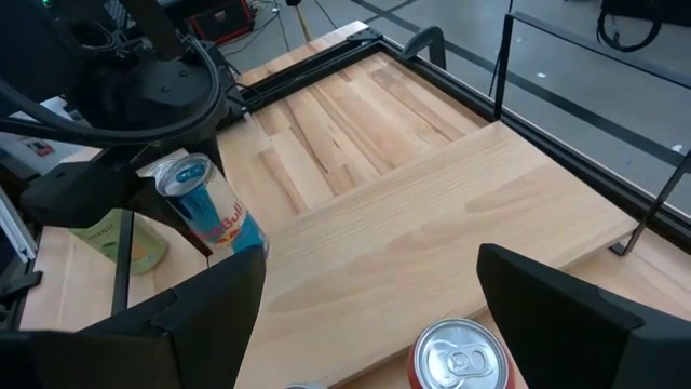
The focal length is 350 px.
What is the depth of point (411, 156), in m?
0.512
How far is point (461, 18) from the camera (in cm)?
257.3
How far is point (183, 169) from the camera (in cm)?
31.5
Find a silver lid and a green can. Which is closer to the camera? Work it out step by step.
Silver lid: at (186, 173), depth ≈ 31.1 cm
Green can: at (99, 236), depth ≈ 42.2 cm
Comparison: 31.1 < 42.2
Answer: silver lid
